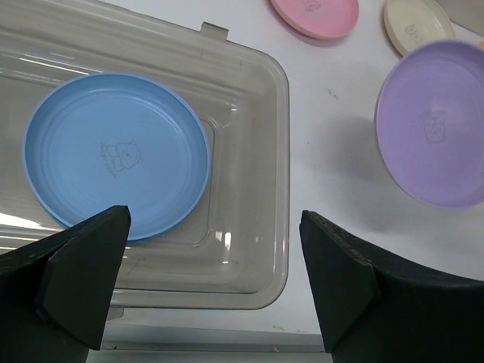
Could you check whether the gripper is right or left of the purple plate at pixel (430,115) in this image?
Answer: left
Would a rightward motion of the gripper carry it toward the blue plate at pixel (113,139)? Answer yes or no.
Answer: No.
